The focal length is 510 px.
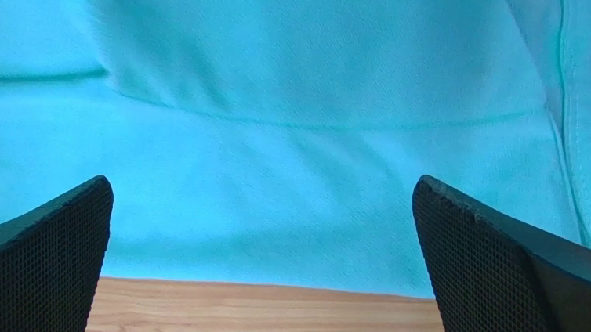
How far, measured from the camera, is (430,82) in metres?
0.213

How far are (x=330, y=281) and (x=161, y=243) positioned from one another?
0.305 feet

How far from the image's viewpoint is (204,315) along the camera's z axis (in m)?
0.292

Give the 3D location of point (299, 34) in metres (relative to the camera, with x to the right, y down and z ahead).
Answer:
(0.002, -0.057, 0.214)

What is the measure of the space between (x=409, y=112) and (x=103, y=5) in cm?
14.7

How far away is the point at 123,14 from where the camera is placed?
22.3 centimetres

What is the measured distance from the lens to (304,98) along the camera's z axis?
0.740 feet

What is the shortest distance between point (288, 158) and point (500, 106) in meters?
0.095

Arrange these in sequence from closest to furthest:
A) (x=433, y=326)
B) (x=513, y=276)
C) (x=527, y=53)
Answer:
(x=513, y=276), (x=527, y=53), (x=433, y=326)

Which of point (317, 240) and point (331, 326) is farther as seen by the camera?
point (331, 326)

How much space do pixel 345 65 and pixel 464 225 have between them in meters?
0.117

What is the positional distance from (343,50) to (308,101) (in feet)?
0.092

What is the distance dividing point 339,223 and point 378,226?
1.8 centimetres

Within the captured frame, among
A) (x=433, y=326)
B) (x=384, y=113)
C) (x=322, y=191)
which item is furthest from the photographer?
(x=433, y=326)

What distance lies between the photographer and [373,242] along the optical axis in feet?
0.824

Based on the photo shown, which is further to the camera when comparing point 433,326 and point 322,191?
point 433,326

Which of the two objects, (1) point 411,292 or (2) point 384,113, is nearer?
(2) point 384,113

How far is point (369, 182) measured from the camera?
238 mm

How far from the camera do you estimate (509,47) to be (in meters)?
0.201

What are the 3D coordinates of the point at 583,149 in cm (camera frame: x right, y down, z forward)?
(11.8, -0.7, 21.4)

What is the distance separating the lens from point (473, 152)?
223 millimetres

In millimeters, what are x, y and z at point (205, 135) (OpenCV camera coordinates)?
(-44, -15, 243)

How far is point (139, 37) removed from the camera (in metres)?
0.227
